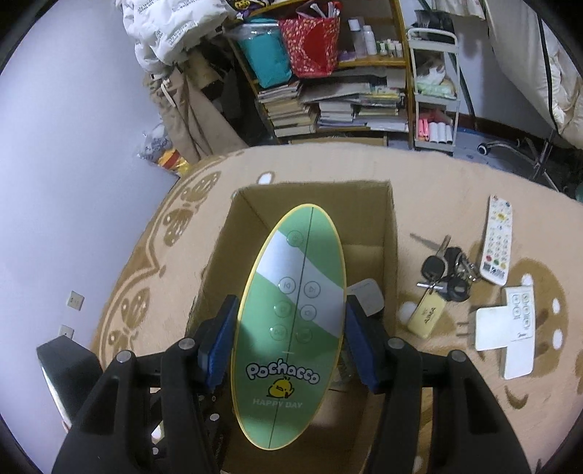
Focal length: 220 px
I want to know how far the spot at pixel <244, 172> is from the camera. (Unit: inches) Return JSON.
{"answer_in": 16.3}
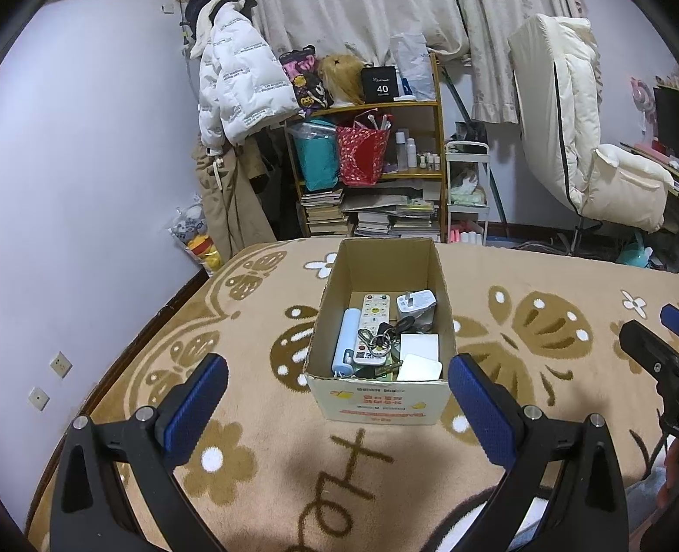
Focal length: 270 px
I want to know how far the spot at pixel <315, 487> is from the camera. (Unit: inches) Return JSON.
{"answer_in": 8.7}
